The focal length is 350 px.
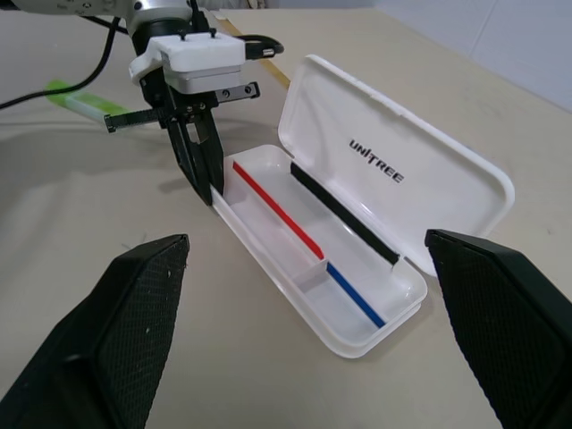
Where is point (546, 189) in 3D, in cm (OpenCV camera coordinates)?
(33.4, -3.1, 42.2)

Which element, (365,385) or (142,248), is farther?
(365,385)

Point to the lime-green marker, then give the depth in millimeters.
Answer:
(76, 100), 359 millimeters

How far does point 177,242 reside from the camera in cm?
9.3

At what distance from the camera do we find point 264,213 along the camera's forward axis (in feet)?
1.024

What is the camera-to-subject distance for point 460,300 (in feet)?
0.273

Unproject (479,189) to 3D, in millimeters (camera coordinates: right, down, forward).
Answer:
(135, -17, 229)

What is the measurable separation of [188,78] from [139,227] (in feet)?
0.407

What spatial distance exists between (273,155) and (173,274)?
0.929 ft

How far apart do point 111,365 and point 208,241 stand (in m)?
0.217

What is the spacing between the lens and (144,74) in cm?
25.2

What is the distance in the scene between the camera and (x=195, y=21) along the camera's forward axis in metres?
0.264

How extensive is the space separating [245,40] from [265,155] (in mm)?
134

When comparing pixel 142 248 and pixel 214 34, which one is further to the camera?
pixel 214 34

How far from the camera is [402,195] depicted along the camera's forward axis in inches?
10.87

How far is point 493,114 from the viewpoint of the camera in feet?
1.802

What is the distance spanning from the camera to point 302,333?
9.04 inches

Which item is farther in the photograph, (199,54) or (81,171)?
(81,171)
